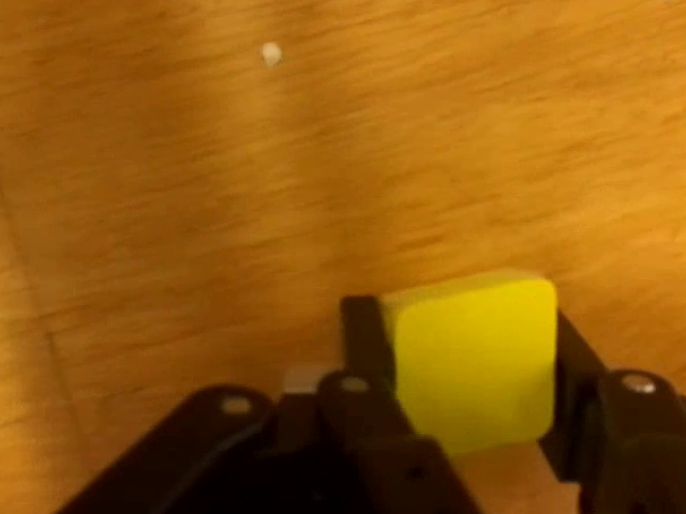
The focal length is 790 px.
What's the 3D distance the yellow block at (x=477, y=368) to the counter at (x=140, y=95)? 9 cm
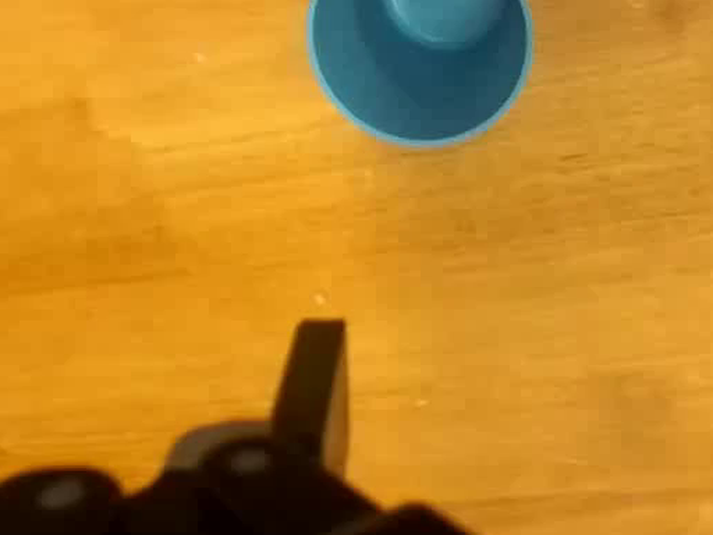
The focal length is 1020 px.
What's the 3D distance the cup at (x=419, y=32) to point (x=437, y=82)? 3 cm
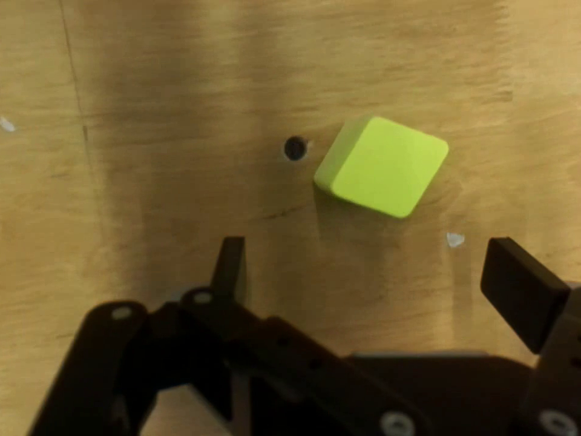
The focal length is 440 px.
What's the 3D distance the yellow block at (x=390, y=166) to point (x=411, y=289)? 6 cm
